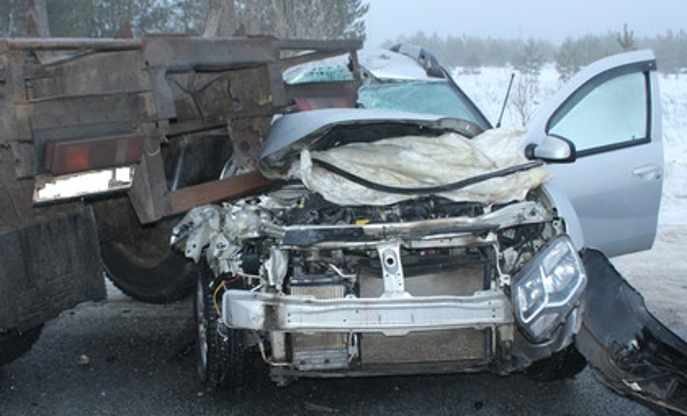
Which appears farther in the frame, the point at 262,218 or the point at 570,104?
the point at 570,104

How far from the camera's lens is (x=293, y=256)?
3.56 m

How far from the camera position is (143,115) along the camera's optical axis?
11.9ft

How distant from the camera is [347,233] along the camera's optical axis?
11.3 ft

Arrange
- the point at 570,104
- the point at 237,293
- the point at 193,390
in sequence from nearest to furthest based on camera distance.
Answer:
the point at 237,293 → the point at 193,390 → the point at 570,104

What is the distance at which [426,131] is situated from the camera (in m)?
4.00

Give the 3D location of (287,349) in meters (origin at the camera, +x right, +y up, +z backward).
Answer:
(-0.25, -0.63, -3.45)

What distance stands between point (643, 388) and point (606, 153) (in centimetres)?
219

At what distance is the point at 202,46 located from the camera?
3.76 metres

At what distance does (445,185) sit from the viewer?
3605 millimetres

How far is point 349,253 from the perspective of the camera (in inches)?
142

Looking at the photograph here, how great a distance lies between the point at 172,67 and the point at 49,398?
1.81 meters

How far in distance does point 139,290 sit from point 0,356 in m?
1.62

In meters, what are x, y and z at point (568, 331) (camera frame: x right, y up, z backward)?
(0.99, -0.54, -3.46)

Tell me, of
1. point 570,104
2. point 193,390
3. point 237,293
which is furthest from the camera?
point 570,104

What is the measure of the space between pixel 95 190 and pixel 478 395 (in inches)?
84.3

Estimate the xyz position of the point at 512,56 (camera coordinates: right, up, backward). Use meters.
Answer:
(8.66, 7.76, -40.17)

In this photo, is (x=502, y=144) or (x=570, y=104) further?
(x=570, y=104)

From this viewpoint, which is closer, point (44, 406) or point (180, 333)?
point (44, 406)

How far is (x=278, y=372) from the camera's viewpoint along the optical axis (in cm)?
348

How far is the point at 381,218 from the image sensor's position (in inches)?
144

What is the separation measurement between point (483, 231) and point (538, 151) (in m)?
1.16

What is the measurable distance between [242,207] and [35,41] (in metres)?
1.22
